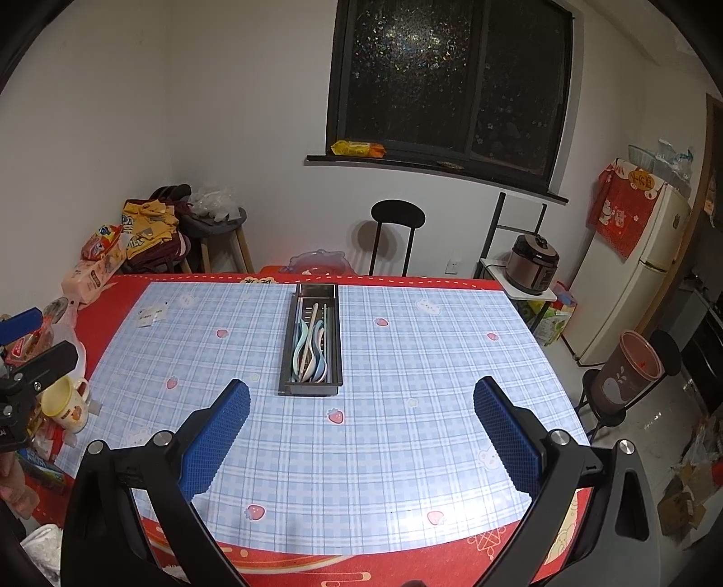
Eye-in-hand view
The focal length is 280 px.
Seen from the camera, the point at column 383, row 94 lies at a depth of 43.3 inches.
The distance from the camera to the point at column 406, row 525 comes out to 11.5 inches.
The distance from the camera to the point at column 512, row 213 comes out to 56.0 inches.
